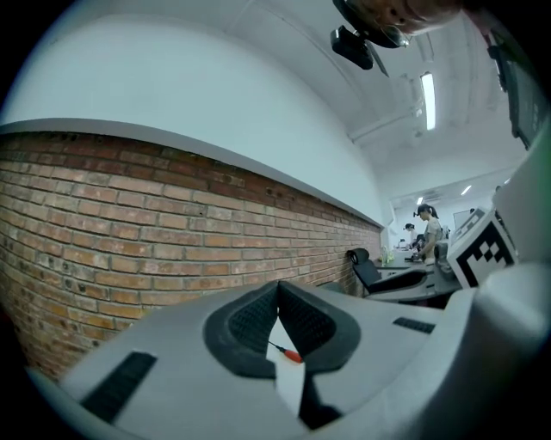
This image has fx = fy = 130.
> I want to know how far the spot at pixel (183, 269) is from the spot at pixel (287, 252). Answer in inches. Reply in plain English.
A straight line from the spot at pixel (183, 269) to the spot at pixel (287, 252) would be 20 inches long.
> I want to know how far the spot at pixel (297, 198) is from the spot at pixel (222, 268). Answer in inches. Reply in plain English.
A straight line from the spot at pixel (297, 198) to the spot at pixel (222, 268) would be 24 inches long.
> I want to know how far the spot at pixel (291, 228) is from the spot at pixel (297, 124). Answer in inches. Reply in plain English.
A straight line from the spot at pixel (291, 228) to the spot at pixel (297, 124) would be 29 inches long.
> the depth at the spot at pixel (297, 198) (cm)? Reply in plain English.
The spot at pixel (297, 198) is at a depth of 85 centimeters.
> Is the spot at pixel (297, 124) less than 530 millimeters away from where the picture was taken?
no
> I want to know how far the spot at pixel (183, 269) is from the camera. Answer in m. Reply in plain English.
The z-distance from the camera to the spot at pixel (183, 269) is 0.40 meters.
